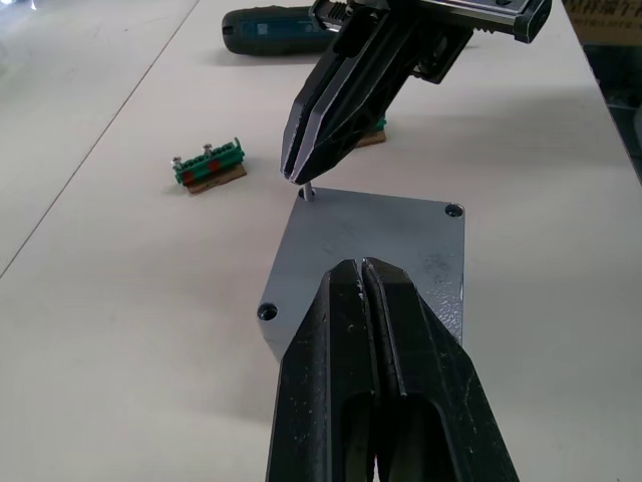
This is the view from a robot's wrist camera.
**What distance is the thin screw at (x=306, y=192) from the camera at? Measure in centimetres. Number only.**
17.4

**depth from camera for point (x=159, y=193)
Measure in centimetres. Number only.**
27.8

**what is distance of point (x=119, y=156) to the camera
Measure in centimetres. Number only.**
30.5

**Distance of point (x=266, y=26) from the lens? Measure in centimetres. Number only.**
34.6

